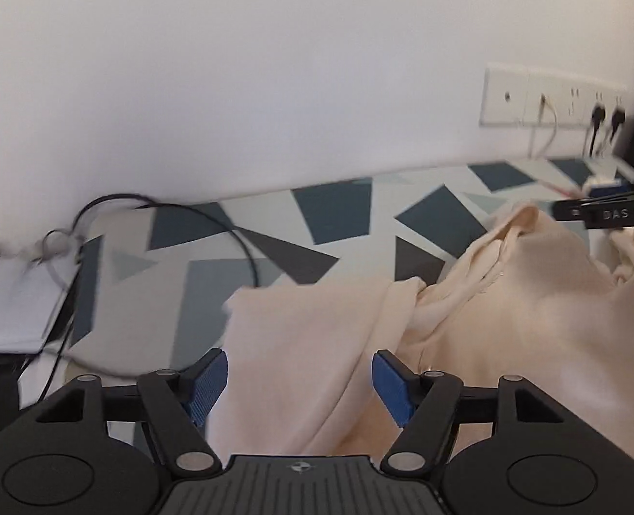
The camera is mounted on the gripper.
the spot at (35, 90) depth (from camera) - 11.3 in
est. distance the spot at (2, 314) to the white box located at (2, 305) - 0.6 in
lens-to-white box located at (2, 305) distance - 12.7 in
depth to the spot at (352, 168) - 18.3 in
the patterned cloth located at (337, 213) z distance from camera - 16.1 in
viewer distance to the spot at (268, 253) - 14.5 in
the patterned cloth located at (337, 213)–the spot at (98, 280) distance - 11.0 in
